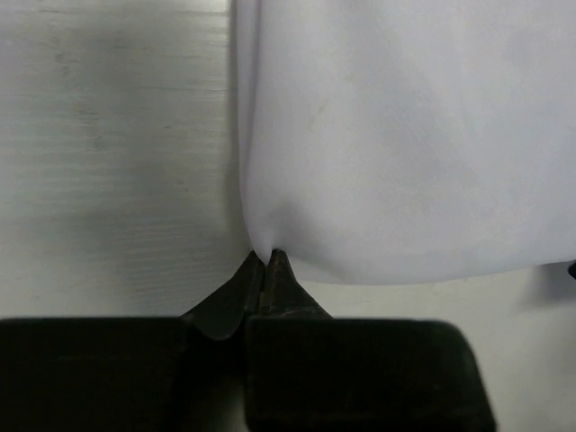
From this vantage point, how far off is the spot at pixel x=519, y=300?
24 centimetres
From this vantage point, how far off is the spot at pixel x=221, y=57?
11 centimetres
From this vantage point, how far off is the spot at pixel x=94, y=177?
11 centimetres
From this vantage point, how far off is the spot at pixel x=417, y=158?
15 centimetres
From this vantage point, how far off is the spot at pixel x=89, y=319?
4 centimetres
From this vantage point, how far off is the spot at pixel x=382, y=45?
12 centimetres
